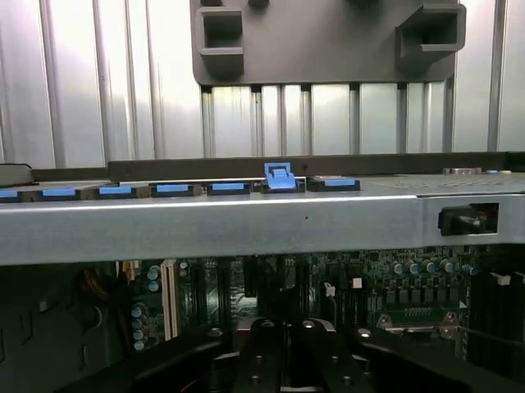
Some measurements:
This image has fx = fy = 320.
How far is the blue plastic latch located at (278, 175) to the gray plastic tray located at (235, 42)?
Approx. 158 mm
